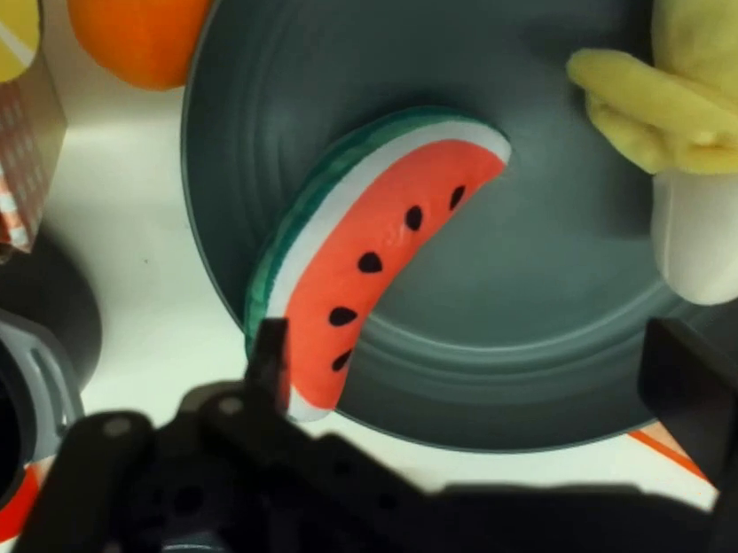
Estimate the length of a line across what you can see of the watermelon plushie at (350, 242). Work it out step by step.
Physical size ≈ 4.6 cm
Edge pixels: (295, 203), (396, 275)
Apparent size = √((396 − 295)² + (275 − 203)²) = 124 px
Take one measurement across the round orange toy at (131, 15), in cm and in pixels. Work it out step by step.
Physical size ≈ 4.6 cm
Edge pixels: (69, 15), (207, 15)
Apparent size = 207 − 69 = 138 px
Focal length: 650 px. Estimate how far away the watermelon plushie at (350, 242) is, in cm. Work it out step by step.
Distance from the camera = focal length × physical size / apparent size = 650 × 4.6 / 124 = 24.1 cm
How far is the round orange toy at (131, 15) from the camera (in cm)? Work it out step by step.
Distance from the camera = focal length × physical size / apparent size = 650 × 4.6 / 138 = 21.7 cm
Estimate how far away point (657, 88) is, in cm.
21.0
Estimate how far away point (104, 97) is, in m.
0.268
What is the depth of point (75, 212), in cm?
28.9
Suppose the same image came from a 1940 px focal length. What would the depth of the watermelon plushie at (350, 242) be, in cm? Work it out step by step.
Distance from the camera = focal length × physical size / apparent size = 1940 × 4.6 / 124 = 72.0 cm
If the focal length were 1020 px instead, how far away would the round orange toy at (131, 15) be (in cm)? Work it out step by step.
Distance from the camera = focal length × physical size / apparent size = 1020 × 4.6 / 138 = 34.0 cm
